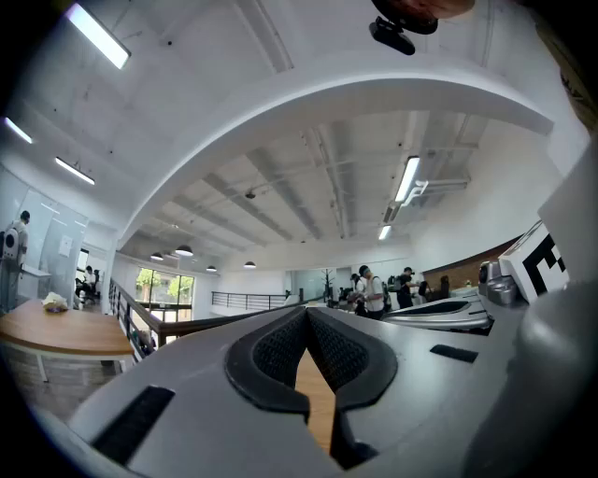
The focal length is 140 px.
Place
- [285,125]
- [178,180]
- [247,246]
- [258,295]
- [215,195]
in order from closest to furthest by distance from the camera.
[285,125], [178,180], [215,195], [258,295], [247,246]

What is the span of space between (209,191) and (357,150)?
3.57m

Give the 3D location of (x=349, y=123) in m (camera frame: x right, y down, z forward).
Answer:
(0.720, -1.711, 1.705)

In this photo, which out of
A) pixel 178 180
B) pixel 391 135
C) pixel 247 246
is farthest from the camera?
pixel 247 246

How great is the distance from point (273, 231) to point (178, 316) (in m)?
6.01

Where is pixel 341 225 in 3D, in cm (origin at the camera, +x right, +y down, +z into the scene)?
(134.7, -43.0, 464.8)

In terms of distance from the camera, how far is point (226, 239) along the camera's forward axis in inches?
223.45

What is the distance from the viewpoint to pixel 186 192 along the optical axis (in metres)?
3.09

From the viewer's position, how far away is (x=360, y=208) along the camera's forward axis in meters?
3.96

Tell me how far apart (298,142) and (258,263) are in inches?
207.83

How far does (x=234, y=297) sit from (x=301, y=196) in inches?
206.22

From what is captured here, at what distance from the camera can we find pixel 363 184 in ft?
9.85

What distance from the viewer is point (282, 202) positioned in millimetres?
3962

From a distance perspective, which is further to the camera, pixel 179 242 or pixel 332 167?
pixel 179 242

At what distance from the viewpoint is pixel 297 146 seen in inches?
87.59

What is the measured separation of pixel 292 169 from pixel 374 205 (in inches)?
100.48

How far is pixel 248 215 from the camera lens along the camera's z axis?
173.61 inches

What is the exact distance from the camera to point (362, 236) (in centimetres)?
558.1

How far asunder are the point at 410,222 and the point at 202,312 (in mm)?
9410

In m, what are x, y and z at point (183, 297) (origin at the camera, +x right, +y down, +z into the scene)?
(-5.495, 2.769, 5.180)

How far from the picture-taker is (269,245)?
641.0cm

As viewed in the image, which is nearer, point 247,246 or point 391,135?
point 391,135

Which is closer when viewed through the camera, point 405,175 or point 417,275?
point 405,175
